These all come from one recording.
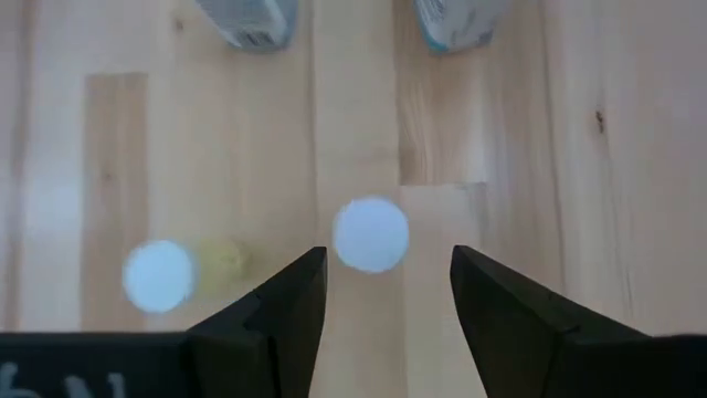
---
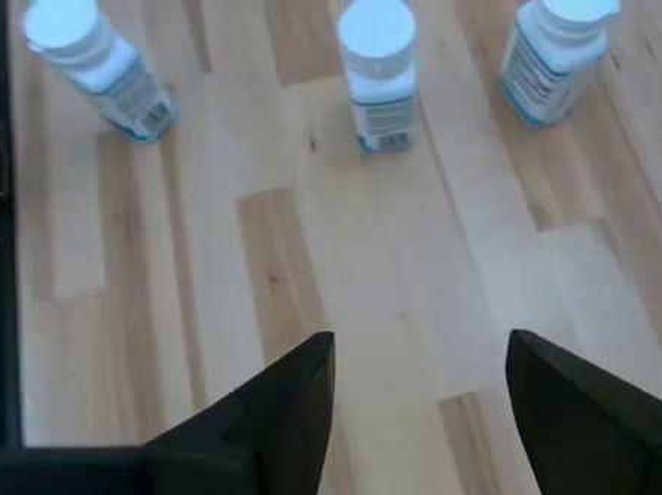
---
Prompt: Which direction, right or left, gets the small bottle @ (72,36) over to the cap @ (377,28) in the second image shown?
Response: right

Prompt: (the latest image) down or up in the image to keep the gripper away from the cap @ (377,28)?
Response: down

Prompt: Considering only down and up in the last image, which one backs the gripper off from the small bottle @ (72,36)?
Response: down

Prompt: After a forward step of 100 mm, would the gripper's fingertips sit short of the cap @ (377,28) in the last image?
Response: yes

